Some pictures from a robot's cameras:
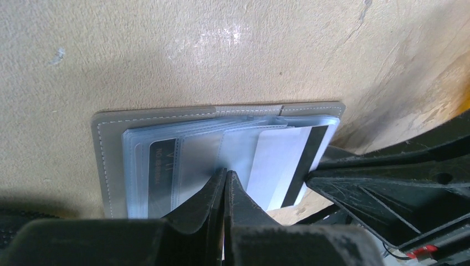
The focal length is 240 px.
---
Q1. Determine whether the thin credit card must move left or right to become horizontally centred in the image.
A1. Right

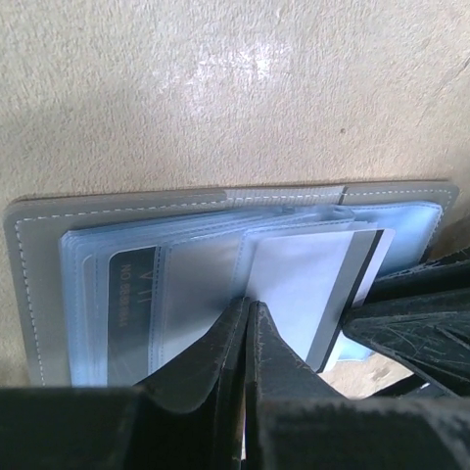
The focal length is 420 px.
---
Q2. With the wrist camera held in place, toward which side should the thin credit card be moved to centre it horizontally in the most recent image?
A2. Right

